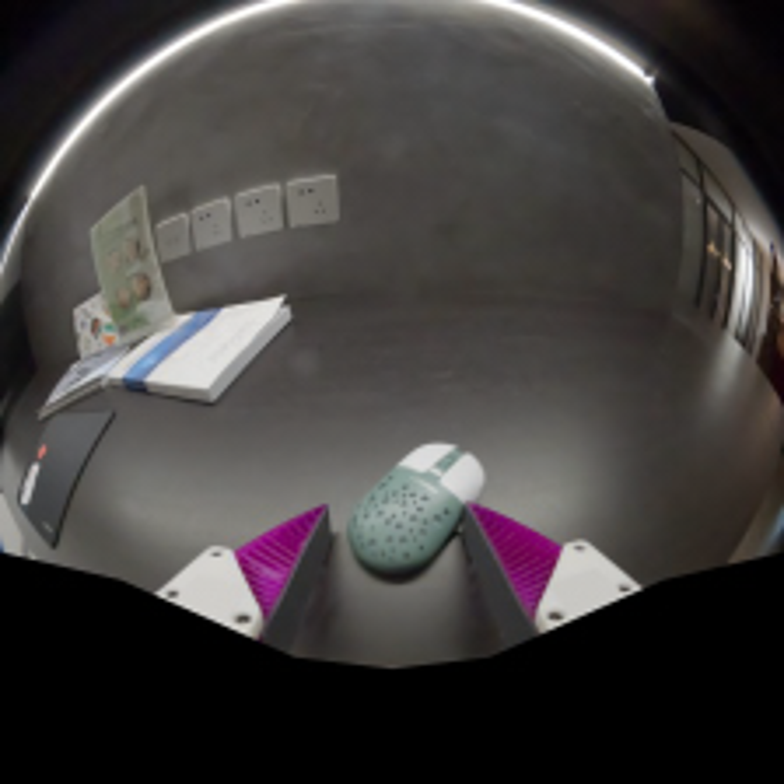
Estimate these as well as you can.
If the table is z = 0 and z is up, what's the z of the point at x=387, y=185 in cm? 21.2
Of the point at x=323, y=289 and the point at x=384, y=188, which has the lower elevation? point at x=323, y=289
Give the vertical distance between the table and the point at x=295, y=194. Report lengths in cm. 21.2
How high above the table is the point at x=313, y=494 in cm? 0.0
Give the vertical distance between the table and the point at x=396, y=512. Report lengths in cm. 3.8
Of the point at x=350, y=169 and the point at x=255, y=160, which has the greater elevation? point at x=255, y=160
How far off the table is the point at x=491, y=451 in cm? 0.0
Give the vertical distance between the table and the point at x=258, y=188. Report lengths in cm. 24.0
